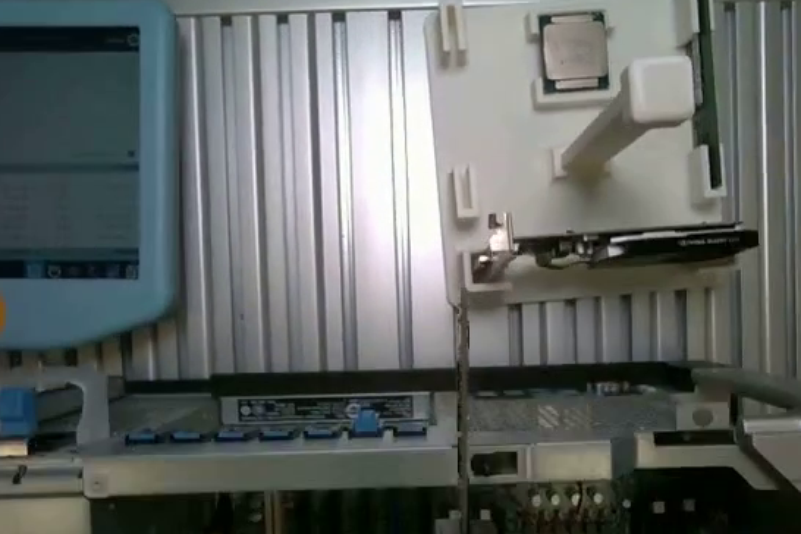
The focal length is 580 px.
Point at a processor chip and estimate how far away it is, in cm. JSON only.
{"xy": [574, 35], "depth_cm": 38.8}
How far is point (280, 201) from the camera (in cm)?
40.7
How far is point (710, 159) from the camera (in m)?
0.38
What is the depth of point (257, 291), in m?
0.41
